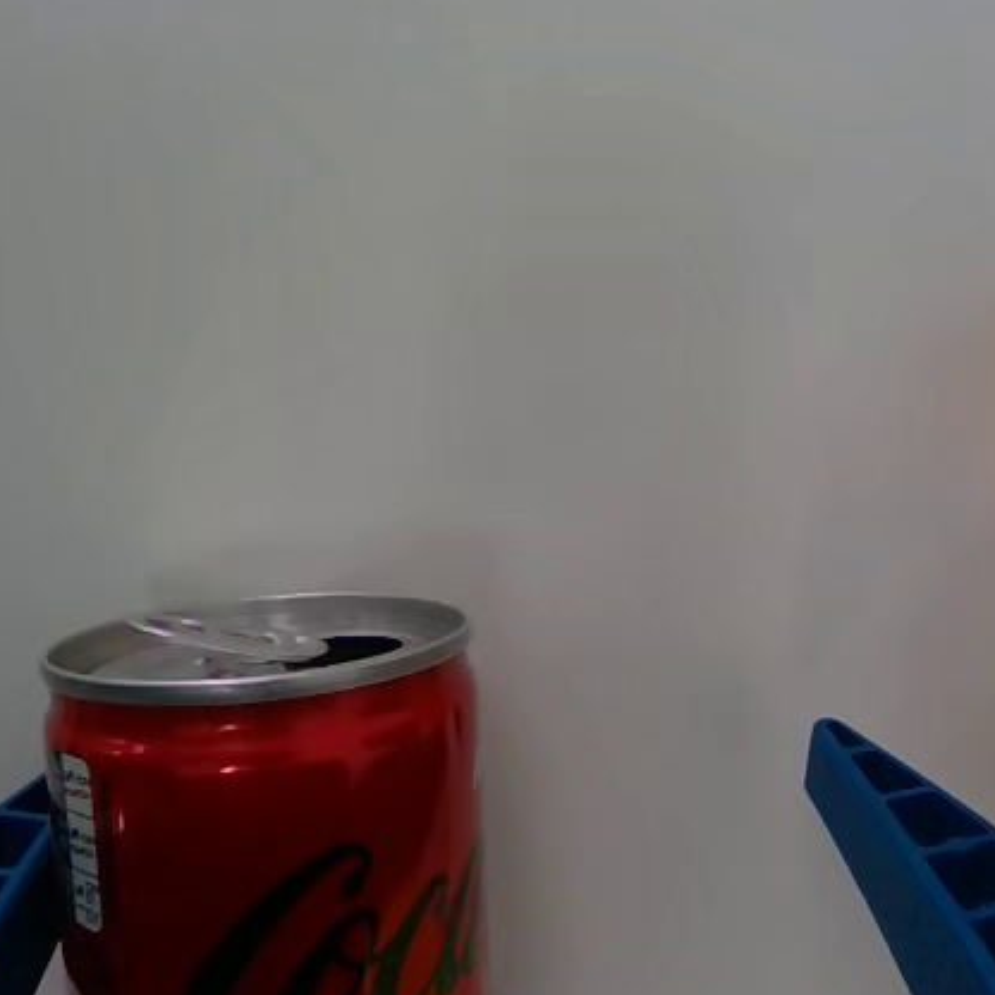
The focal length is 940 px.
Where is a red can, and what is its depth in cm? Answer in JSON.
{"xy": [276, 938], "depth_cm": 9.4}
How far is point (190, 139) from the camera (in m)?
0.143
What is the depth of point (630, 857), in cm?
15.4
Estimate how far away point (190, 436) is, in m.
0.145
